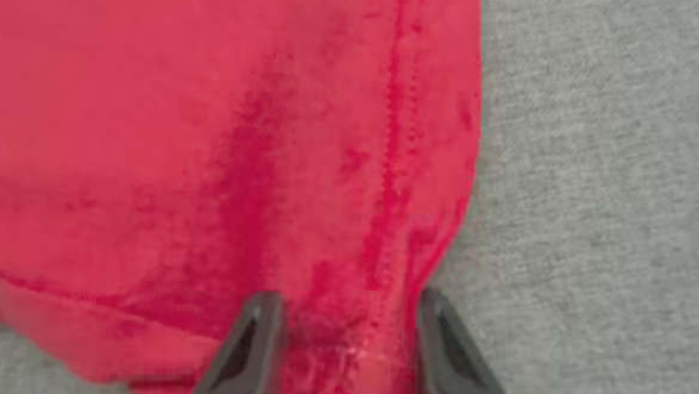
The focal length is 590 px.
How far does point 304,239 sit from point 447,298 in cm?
2.8

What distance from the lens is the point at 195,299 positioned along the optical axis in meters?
0.102

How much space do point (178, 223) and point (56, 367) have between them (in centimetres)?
3.4

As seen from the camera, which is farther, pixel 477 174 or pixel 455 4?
pixel 455 4

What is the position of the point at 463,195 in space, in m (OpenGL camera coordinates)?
(0.021, 0.000, -0.108)

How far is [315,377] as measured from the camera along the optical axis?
9.8 centimetres

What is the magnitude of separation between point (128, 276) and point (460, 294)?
0.058 metres

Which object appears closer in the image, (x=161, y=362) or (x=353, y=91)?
(x=161, y=362)

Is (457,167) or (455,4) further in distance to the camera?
(455,4)

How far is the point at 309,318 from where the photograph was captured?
102 millimetres

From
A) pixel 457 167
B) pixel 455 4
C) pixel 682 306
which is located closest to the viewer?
pixel 682 306

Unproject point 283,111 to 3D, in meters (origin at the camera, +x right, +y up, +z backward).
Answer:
(-0.013, 0.017, -0.119)

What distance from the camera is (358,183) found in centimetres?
11.5

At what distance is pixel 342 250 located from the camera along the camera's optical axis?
108mm

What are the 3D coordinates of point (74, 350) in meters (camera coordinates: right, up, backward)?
(-0.048, -0.027, -0.098)

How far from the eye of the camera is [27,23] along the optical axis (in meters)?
0.132

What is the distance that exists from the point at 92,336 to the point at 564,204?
85 mm

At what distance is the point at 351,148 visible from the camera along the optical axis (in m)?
0.118

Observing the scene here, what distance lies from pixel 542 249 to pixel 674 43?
0.053 meters

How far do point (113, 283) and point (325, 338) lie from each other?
3.9 centimetres

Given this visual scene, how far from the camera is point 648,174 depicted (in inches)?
4.07

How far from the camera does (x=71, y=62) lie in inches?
4.95

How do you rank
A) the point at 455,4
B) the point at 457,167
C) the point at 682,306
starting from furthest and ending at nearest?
the point at 455,4 → the point at 457,167 → the point at 682,306
